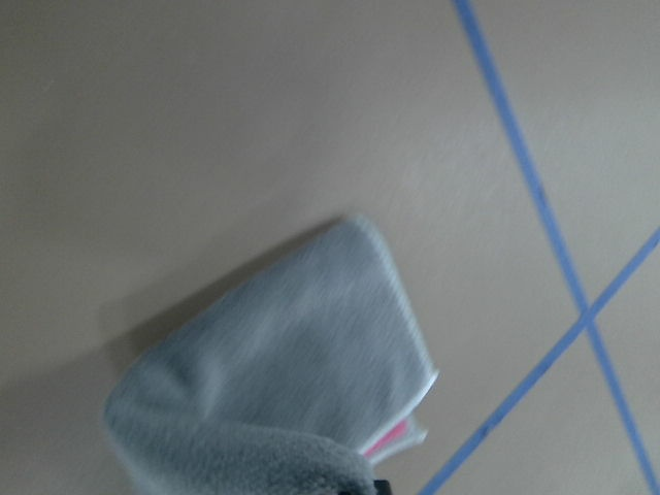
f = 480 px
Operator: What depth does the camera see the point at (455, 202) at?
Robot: 264mm.
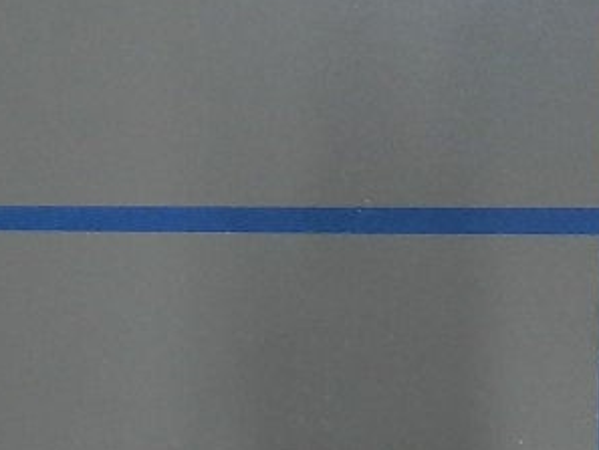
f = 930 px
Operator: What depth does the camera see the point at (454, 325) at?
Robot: 350mm.
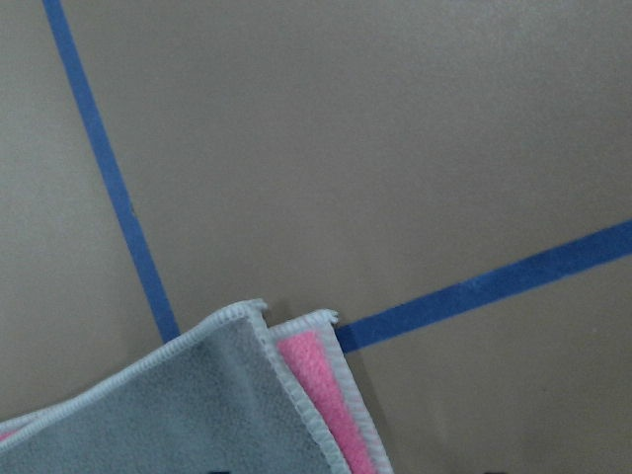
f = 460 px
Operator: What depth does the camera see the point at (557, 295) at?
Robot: 147mm.
